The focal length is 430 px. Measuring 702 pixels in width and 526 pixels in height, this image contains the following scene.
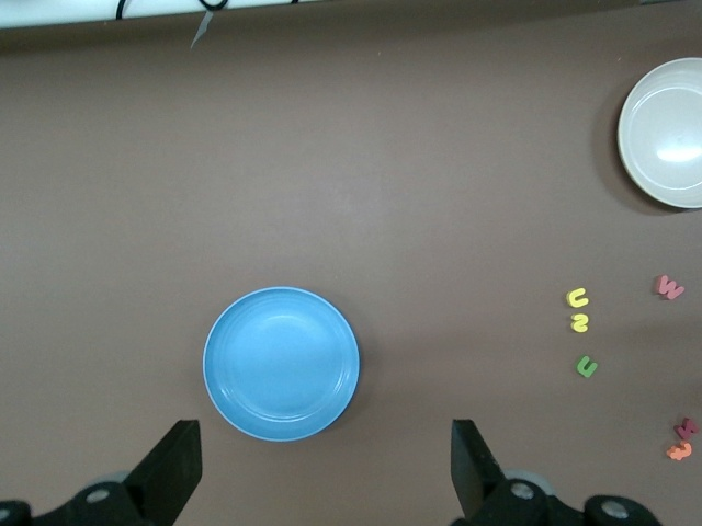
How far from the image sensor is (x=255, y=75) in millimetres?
556

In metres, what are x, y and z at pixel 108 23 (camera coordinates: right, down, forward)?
(-0.321, -0.319, 0.549)

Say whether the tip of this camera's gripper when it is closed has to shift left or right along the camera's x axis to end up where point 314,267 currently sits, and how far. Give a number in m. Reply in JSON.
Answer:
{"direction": "left", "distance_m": 0.043}

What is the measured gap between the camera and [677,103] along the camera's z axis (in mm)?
567

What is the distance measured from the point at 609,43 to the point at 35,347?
0.87 meters

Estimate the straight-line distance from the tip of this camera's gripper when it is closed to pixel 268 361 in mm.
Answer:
410

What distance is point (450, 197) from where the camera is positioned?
566mm

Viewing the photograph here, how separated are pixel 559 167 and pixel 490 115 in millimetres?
117

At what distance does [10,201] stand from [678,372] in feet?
3.03

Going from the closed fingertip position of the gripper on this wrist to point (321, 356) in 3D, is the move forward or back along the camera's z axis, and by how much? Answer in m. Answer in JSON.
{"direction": "forward", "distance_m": 0.394}

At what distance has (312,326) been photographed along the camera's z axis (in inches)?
21.99

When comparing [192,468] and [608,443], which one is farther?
[608,443]

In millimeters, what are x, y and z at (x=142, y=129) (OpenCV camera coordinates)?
(-278, -181, 553)

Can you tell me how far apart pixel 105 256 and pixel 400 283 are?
389 mm

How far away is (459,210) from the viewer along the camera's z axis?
0.57 meters

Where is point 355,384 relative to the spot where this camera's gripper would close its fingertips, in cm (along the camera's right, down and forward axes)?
(1.2, 8.6, 37.6)

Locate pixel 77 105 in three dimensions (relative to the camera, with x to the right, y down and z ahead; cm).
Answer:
(-36.2, -21.2, 55.0)

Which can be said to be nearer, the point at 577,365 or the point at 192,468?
the point at 192,468

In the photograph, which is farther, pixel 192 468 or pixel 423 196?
pixel 423 196

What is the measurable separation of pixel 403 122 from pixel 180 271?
13.93 inches

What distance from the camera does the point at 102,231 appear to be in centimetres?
55.3

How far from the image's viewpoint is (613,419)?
1.892 ft

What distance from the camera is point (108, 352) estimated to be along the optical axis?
0.56 metres

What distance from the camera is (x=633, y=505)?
0.10 m

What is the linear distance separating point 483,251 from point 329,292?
0.696ft
